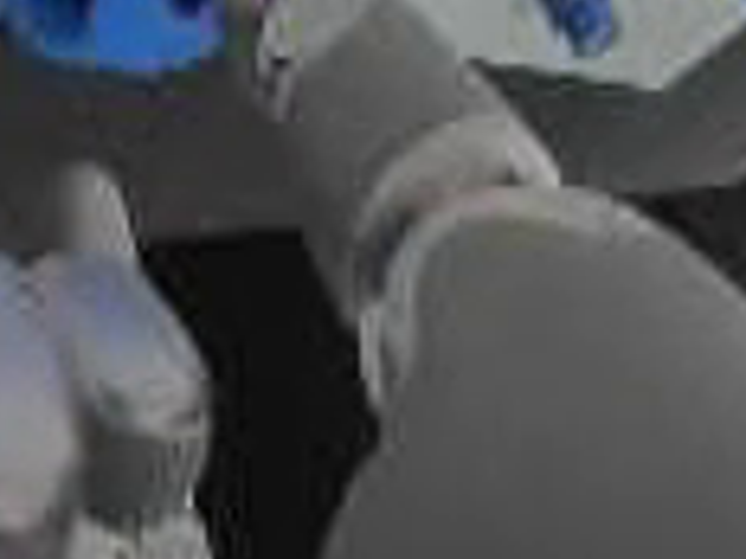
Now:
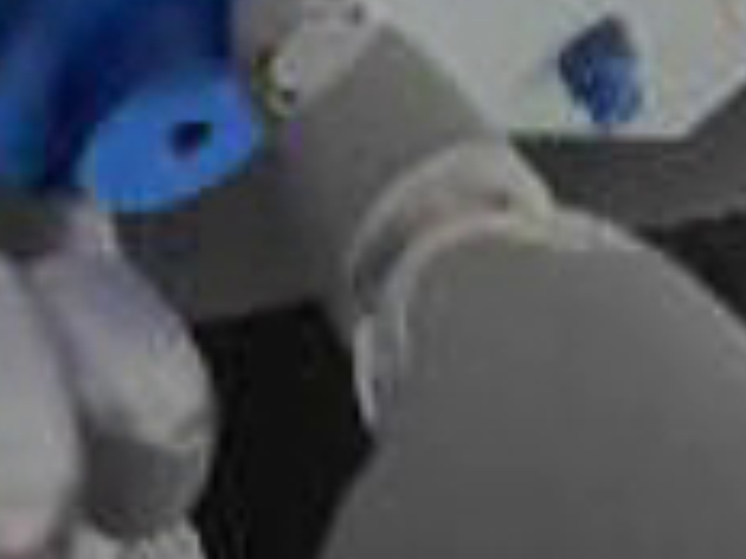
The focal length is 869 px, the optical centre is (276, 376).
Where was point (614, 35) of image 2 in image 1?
out of view
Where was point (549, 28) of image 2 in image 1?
out of view
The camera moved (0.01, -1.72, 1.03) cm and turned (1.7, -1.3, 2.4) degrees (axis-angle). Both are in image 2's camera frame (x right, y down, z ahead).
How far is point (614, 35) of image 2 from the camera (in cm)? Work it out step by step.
Match in image 1: out of view, so can't triangulate
Depth ~ 21.5 cm
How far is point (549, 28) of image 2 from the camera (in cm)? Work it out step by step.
Match in image 1: out of view, so can't triangulate
Depth ~ 21.1 cm
